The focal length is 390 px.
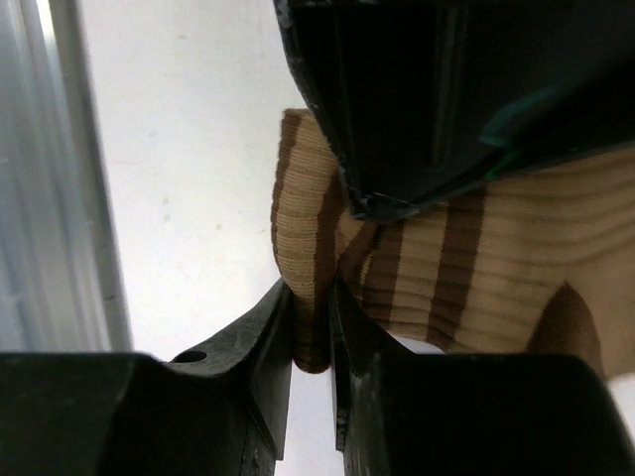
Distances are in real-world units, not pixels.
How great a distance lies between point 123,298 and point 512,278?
185mm

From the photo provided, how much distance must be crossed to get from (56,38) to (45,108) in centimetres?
3.2

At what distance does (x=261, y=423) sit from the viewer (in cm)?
7.4

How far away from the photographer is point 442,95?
0.068m

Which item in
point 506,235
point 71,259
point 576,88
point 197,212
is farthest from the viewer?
point 71,259

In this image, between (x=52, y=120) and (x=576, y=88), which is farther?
(x=52, y=120)

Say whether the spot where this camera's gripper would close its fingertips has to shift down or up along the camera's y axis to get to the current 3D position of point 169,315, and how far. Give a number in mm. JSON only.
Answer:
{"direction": "down", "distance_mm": 22}

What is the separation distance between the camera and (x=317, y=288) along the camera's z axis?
0.129 metres

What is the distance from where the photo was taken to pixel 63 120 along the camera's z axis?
17.9 cm

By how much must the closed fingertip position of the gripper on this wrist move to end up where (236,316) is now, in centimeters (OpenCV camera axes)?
(-3.6, 1.9, 3.3)

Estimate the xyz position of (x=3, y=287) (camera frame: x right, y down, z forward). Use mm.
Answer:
(-190, 30, 228)

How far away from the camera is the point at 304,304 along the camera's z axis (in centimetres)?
13.0

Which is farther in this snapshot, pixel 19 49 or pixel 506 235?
pixel 19 49

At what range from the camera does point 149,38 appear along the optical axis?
15.4 centimetres

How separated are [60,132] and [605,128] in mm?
210

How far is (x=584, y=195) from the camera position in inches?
4.47

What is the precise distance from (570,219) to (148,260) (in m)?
0.177

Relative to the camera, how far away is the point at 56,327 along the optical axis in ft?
0.744

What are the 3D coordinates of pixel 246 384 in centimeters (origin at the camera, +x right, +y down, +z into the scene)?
(-1.3, 2.4, 6.3)

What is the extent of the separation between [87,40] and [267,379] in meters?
0.166

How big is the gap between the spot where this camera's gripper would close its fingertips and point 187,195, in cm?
7.0

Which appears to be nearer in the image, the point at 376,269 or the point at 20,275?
the point at 376,269

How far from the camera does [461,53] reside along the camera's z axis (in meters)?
0.061

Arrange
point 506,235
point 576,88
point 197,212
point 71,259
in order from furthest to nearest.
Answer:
point 71,259 → point 197,212 → point 506,235 → point 576,88

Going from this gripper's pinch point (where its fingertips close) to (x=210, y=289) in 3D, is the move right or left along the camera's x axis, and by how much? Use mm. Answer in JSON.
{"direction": "left", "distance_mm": 48}

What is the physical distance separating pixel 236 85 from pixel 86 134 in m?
0.083

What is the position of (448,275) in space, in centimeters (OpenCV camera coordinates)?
(4.2, 1.3, 13.3)
